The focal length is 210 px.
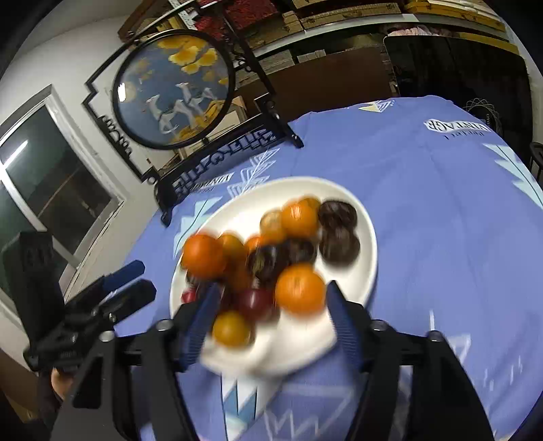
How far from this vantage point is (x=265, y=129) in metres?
0.477

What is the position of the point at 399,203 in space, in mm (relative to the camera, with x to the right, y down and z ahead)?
(157, -34, 224)

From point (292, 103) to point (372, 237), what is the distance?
111.3 centimetres

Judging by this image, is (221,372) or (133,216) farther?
(133,216)

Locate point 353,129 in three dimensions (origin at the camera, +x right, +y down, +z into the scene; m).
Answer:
(0.176, -0.224, 0.398)

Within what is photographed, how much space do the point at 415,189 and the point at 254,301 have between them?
9.36 inches

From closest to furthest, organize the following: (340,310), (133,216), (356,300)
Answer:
(340,310), (356,300), (133,216)

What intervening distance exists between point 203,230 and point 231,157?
266 millimetres

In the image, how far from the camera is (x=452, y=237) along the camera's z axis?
6.37 inches

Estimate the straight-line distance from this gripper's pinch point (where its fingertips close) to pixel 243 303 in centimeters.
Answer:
6.9

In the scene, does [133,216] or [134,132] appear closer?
[134,132]

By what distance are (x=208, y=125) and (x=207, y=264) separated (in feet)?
1.240

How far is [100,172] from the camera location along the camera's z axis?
1000 millimetres

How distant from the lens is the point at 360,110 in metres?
0.454

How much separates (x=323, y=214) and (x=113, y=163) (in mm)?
1459

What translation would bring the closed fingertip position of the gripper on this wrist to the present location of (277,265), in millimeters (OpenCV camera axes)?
(3, -4, 64)

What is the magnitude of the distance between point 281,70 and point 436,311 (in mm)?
1217

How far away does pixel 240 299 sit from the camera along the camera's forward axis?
18.7cm

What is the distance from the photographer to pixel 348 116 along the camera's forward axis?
45.0cm

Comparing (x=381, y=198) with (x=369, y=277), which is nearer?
(x=369, y=277)

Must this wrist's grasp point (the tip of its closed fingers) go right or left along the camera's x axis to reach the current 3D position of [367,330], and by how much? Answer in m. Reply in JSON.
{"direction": "right", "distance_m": 0.039}

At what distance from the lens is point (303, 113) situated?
104.4cm

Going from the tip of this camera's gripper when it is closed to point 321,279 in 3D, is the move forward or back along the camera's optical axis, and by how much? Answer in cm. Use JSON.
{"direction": "forward", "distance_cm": 4.4}

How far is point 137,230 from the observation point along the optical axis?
1.224 m

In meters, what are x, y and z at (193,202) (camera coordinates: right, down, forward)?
(-0.199, -0.072, 0.492)

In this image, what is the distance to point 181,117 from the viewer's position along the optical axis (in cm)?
40.4

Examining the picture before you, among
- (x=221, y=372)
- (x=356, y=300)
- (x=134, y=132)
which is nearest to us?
(x=356, y=300)
